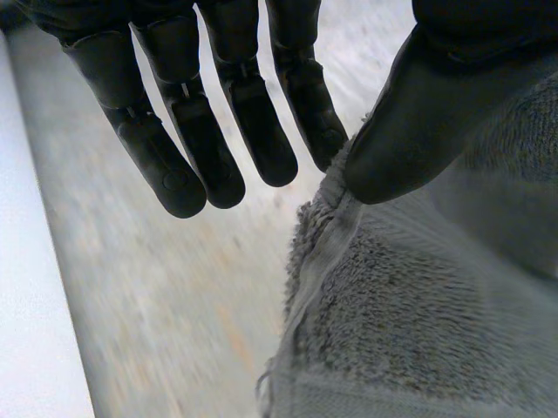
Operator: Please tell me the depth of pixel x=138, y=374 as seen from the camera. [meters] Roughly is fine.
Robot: That's 0.50 m.
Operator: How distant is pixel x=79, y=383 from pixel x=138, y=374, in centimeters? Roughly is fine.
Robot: About 8 cm apart.
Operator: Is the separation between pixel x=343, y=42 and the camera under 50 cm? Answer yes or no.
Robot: No
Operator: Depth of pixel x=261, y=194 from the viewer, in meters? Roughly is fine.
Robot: Its depth is about 0.63 m.
